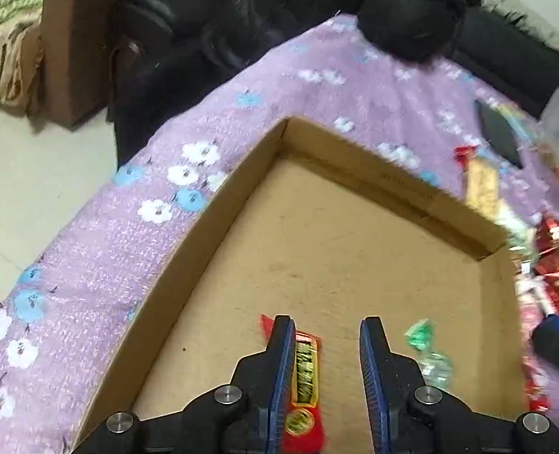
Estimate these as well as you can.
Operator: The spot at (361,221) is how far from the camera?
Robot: The spot at (361,221) sits about 0.256 m away.
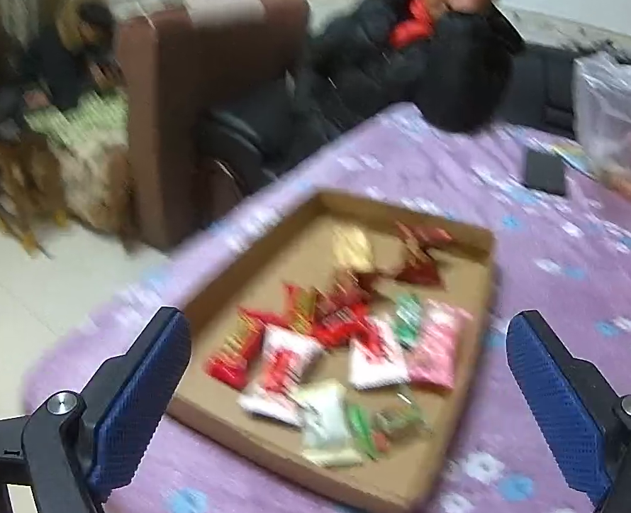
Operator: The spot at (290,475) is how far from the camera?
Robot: The spot at (290,475) sits about 0.236 m away.
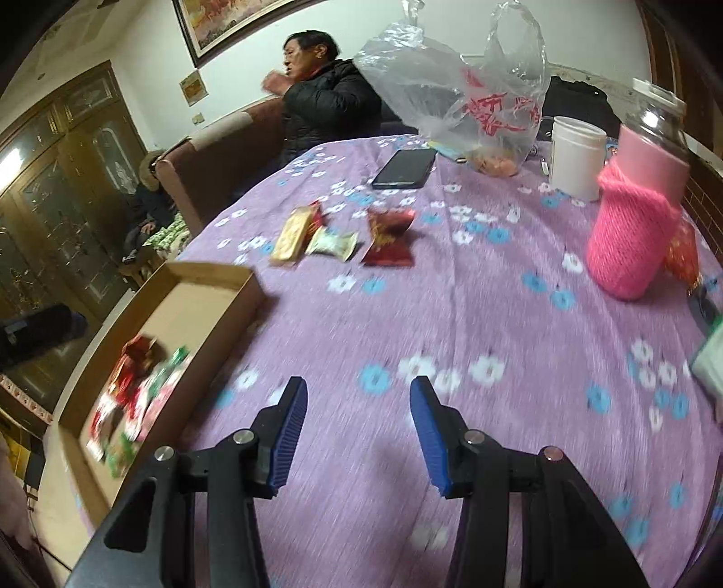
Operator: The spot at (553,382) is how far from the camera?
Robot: The spot at (553,382) sits about 0.151 m away.
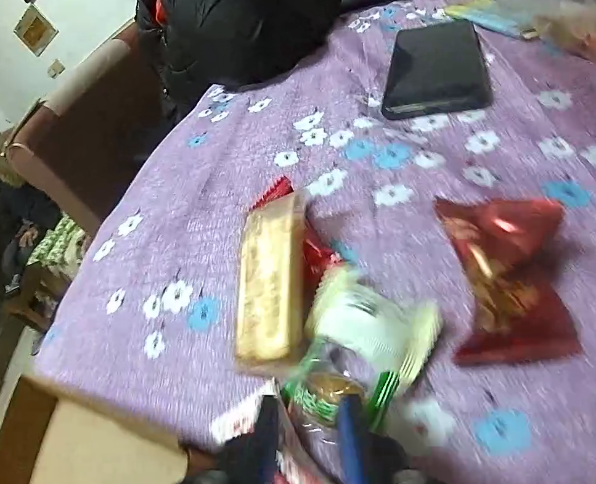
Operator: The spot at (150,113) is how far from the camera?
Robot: The spot at (150,113) sits about 1.332 m away.
